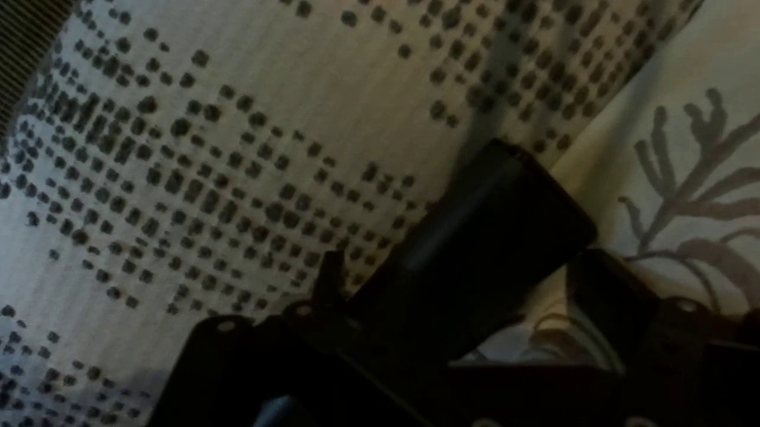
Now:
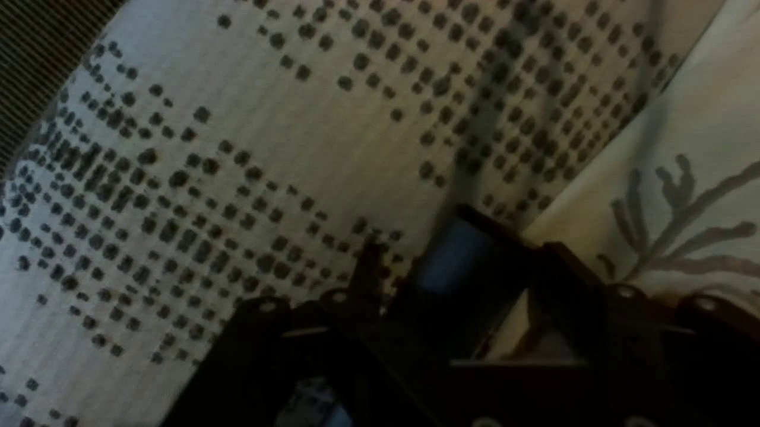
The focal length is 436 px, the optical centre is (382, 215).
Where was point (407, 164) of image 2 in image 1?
[417, 104]
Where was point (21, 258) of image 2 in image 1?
[30, 214]
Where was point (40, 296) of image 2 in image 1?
[52, 251]
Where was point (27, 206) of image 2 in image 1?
[31, 162]
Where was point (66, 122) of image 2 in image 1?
[62, 73]
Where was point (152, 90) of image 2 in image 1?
[147, 34]
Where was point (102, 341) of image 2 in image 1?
[117, 294]
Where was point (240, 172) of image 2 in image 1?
[243, 118]
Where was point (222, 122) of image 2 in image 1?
[221, 66]
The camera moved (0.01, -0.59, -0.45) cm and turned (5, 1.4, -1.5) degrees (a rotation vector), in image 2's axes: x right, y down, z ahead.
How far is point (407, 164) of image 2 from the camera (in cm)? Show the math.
In image 1: (417, 104)
Lens distortion: small
Corrected for the turn = (417, 104) rotated by (-5, -1.4, 1.5) degrees = (408, 145)
Disparity in y = 145 - 164 = -19 px
Pixels from centre = 145 - 215 = -70 px
Depth = (focal length · move down - pixels from centre · move ahead) / disparity = (436 · (-0.59) - (-70) · (-0.45)) / (-19) = (-257.24 - 31.5) / (-19) = -288.74 / (-19) = 15.2 cm
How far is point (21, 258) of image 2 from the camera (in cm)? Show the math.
In image 1: (30, 214)
Lens distortion: small
Corrected for the turn = (30, 214) rotated by (-5, -1.4, 1.5) degrees = (11, 243)
Disparity in y = 243 - 258 = -15 px
Pixels from centre = 243 - 215 = 28 px
Depth = (focal length · move down - pixels from centre · move ahead) / disparity = (436 · (-0.59) - 28 · (-0.45)) / (-15) = (-257.24 - (-12.6)) / (-15) = -244.64 / (-15) = 16.3 cm
